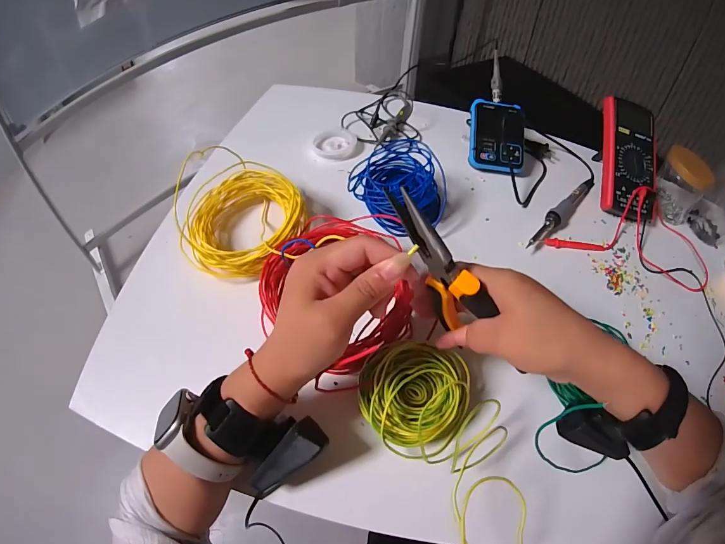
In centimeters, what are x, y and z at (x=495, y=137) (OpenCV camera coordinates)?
(17.3, -18.4, 47.8)

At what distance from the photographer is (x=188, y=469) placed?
22.6 centimetres

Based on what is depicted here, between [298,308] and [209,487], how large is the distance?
0.503ft

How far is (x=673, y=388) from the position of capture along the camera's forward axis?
19.0cm

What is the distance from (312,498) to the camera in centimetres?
27.5

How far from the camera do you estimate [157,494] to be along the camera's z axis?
0.224 meters

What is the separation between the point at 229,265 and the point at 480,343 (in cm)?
25.4

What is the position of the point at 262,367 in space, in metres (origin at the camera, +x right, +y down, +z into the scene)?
(-0.065, 0.060, 0.239)

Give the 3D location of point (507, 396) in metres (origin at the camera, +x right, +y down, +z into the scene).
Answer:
(0.131, 0.112, 0.322)

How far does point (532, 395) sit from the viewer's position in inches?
12.59

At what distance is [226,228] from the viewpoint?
1.436 ft

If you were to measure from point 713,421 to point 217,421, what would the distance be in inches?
14.23

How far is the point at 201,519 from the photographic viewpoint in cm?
23.6

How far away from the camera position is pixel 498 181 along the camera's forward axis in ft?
1.588

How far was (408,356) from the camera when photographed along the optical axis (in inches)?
12.22
